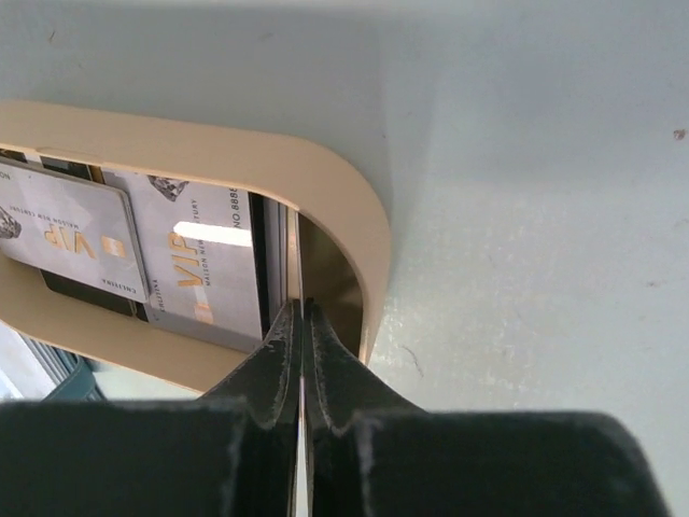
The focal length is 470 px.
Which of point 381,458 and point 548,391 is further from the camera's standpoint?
point 548,391

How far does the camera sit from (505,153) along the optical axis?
0.142 m

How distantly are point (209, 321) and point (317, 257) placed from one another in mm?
62

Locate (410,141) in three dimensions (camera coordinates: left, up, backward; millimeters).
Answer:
(-20, 37, -147)

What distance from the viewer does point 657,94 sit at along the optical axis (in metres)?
0.123

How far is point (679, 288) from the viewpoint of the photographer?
0.493 feet

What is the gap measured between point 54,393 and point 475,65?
292mm

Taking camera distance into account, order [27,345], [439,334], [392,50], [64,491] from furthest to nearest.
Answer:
1. [27,345]
2. [439,334]
3. [392,50]
4. [64,491]

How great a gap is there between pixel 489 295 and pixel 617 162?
6.0cm

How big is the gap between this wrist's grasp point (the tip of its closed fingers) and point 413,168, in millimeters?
58

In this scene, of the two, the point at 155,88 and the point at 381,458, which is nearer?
the point at 381,458

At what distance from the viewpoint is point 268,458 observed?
0.044 meters

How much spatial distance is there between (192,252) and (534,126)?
120 millimetres

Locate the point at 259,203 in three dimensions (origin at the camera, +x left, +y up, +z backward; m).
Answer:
(0.028, 0.018, -0.151)

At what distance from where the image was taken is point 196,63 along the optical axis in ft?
0.496

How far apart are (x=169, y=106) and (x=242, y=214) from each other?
0.052 metres

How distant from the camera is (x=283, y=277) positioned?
0.166 metres

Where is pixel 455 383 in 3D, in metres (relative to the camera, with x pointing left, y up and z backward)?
(-0.047, -0.054, -0.203)

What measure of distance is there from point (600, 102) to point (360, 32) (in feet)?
0.221

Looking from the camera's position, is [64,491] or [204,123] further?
[204,123]

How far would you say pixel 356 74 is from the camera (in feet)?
0.458

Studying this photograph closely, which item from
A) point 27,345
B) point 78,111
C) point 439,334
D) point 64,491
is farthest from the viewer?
point 27,345

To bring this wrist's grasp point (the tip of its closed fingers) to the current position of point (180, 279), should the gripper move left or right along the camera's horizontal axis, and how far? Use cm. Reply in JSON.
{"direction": "left", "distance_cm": 5.1}

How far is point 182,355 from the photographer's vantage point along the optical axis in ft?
0.636

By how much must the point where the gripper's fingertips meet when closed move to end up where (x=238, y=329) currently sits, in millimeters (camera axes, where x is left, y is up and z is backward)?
(29, -12, -36)

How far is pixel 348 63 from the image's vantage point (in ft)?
0.454

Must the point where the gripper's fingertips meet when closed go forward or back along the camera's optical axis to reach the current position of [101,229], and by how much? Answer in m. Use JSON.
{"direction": "forward", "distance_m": 0.023}
